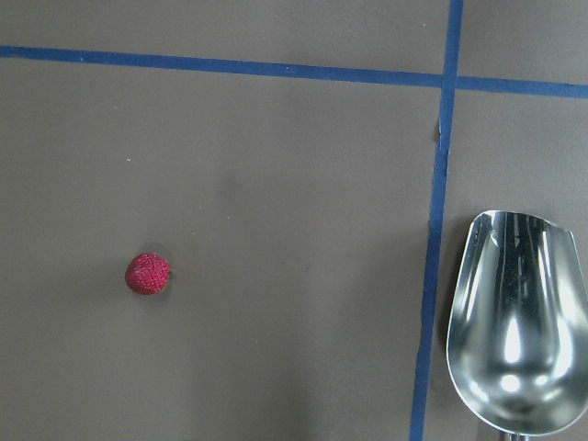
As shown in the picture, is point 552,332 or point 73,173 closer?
point 552,332

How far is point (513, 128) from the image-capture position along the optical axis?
31.5 centimetres

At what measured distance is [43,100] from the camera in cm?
33.7

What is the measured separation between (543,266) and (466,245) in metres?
0.06

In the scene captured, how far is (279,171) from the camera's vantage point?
1.067 ft

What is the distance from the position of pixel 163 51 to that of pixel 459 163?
0.798ft

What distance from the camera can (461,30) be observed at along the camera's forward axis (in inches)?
12.52

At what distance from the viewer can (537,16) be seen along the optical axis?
1.033 feet

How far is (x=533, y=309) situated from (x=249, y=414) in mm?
222

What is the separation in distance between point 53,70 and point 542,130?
14.93 inches

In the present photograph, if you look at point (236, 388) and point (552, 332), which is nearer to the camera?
point (552, 332)

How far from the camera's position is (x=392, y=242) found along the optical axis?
0.32 meters

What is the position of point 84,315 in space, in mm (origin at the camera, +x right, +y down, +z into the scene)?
(-166, 76, 334)

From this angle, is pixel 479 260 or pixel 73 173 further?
pixel 73 173

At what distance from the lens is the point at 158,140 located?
0.33 meters

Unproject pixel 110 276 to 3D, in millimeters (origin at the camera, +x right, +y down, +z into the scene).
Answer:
(-145, 45, 333)

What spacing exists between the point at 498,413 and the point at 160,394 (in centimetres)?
24.7

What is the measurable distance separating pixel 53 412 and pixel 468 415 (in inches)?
12.63

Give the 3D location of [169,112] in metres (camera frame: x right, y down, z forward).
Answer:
(-0.098, -0.083, 0.330)

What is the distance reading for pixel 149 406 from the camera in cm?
33.1

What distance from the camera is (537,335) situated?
294 mm
